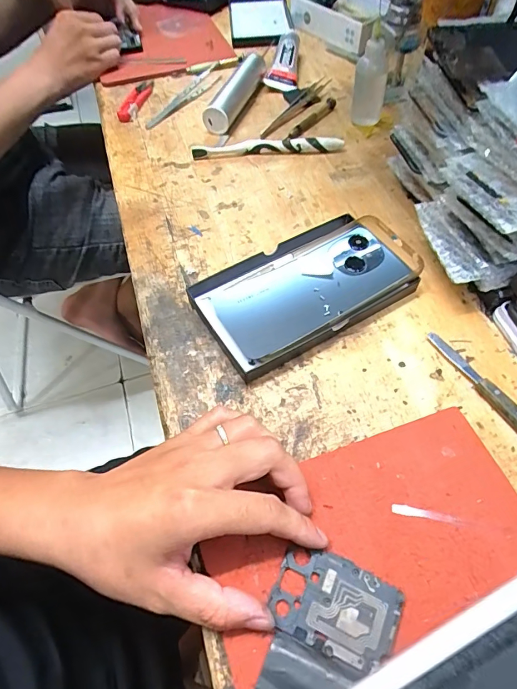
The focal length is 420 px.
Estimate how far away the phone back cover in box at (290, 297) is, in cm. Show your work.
Edge pixels: (214, 338), (398, 236)
Actual size across the line of sight ≈ 18.1 cm
Apparent size = √((398 - 214)² + (338 - 236)²) = 210 px
Depth = focal length · actual size / apparent size = 420 · 18.1 / 210 = 36.2 cm
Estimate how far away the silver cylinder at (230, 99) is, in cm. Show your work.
Edge pixels: (261, 56), (208, 132)
Actual size across the line of sight ≈ 11.7 cm
Apparent size = √((261 - 208)² + (132 - 56)²) = 93 px
Depth = focal length · actual size / apparent size = 420 · 11.7 / 93 = 52.8 cm
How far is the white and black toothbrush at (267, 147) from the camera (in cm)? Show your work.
Edge pixels: (191, 151), (344, 144)
Actual size across the line of sight ≈ 17.7 cm
Apparent size = √((344 - 191)² + (151 - 144)²) = 153 px
Depth = focal length · actual size / apparent size = 420 · 17.7 / 153 = 48.6 cm
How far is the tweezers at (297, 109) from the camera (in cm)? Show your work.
Edge pixels: (263, 130), (330, 82)
Actual size across the line of sight ≈ 10.5 cm
Apparent size = √((330 - 263)² + (130 - 82)²) = 82 px
Depth = focal length · actual size / apparent size = 420 · 10.5 / 82 = 53.8 cm
